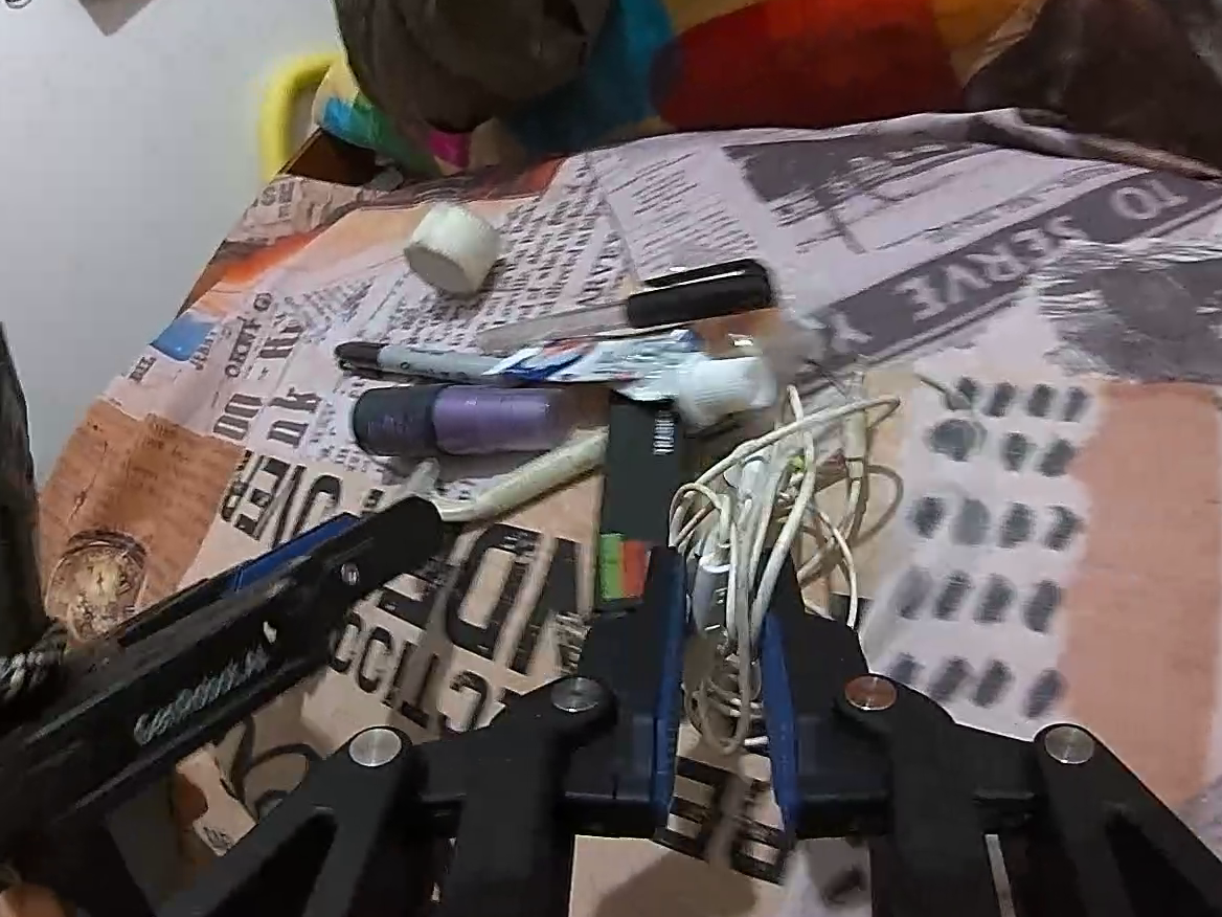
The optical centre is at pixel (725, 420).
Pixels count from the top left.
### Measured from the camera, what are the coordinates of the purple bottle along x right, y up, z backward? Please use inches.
(-4.1, -0.1, -8.0)

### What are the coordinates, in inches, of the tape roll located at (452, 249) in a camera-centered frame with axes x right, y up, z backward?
(-4.1, 2.6, -9.5)

